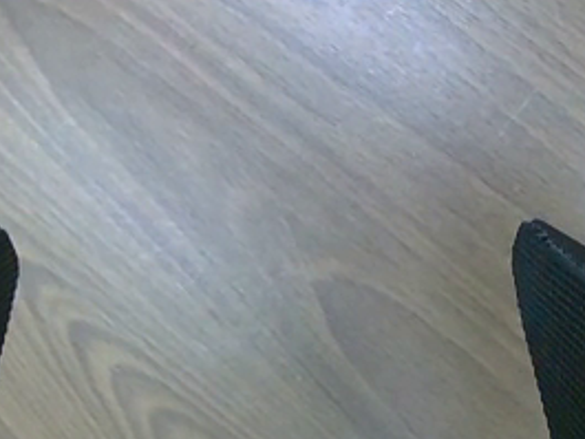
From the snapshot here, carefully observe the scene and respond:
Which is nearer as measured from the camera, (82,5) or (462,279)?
(462,279)

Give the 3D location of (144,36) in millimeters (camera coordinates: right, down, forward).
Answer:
(-50, -62, 290)

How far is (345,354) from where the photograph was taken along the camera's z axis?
0.269 meters

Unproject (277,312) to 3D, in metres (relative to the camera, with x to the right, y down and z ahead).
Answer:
(-0.005, 0.028, 0.275)

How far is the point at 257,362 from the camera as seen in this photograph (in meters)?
0.277

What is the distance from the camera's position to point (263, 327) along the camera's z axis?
0.276m

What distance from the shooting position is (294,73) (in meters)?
0.274

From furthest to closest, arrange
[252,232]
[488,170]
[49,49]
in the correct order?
[49,49], [252,232], [488,170]

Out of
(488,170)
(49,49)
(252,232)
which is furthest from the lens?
(49,49)

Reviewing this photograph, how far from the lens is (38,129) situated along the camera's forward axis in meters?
0.301

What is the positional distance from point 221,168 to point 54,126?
65mm

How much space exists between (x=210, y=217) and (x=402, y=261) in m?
0.064

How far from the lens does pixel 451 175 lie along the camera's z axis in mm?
259

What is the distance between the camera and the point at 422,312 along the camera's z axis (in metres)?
0.262

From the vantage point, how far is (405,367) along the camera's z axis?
0.263 m

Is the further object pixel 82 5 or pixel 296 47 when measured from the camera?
pixel 82 5

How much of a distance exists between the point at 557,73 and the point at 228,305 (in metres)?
0.124

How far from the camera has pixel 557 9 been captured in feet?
0.822

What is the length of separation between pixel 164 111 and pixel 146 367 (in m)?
0.084

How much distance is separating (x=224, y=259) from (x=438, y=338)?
0.071m

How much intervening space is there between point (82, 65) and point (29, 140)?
3.3 centimetres

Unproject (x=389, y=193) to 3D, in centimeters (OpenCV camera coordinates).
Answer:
(3.0, -0.8, 26.5)
